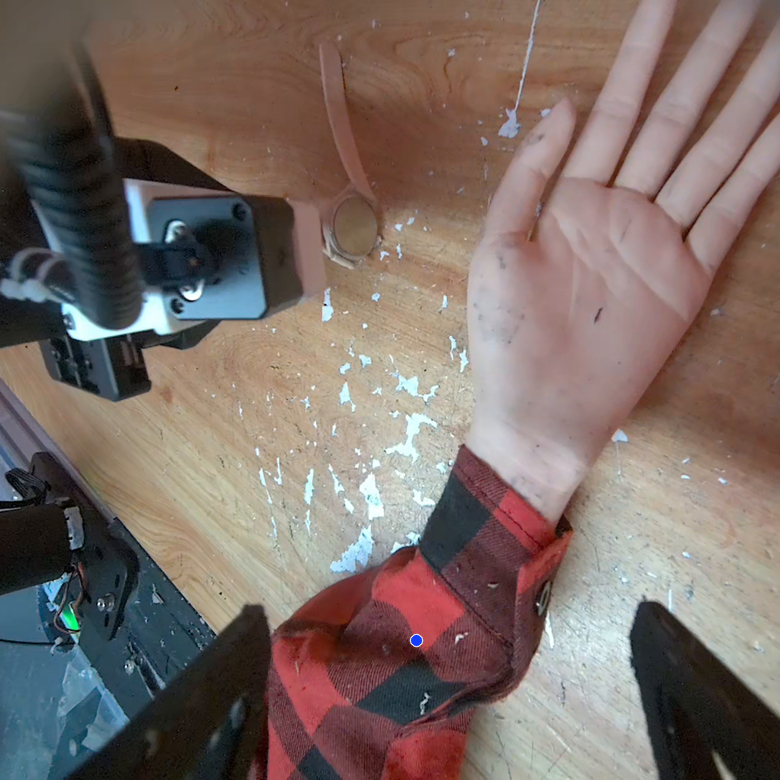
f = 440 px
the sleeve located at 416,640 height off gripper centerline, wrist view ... Down 7.3 cm
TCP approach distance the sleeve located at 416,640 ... 4.8 cm
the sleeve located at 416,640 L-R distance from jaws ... Left 1.4 cm
